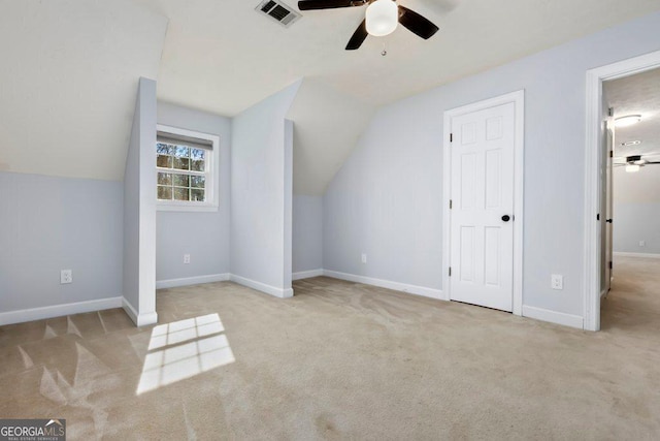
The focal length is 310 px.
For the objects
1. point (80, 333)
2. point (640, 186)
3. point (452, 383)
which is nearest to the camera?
point (452, 383)

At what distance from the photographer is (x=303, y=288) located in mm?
4137

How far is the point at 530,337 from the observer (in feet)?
7.97

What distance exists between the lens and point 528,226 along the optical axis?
2.92 metres

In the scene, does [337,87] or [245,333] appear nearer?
[245,333]

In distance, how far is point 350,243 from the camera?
4695 mm

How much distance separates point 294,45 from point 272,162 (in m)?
1.41

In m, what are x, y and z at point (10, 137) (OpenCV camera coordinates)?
(-2.72, -0.70, 2.62)

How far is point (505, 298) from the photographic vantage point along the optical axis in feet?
10.0

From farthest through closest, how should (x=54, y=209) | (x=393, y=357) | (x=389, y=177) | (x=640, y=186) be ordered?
(x=640, y=186)
(x=389, y=177)
(x=54, y=209)
(x=393, y=357)

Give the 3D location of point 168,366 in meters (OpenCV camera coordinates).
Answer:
(-1.02, 0.92, 1.95)

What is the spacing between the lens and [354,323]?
109 inches

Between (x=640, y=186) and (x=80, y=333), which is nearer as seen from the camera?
(x=80, y=333)

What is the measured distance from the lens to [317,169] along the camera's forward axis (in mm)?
4652

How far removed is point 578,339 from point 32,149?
4.85m

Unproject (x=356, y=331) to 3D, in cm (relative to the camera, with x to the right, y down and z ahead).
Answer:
(22, 93, 259)

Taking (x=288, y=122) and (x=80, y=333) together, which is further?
(x=288, y=122)

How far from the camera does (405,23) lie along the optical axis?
7.00 feet

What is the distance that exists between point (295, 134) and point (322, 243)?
1.90m

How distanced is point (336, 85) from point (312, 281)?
271cm

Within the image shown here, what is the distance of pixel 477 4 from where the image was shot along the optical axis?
7.24ft

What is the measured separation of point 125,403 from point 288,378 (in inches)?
32.6

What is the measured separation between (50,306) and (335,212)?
11.6ft
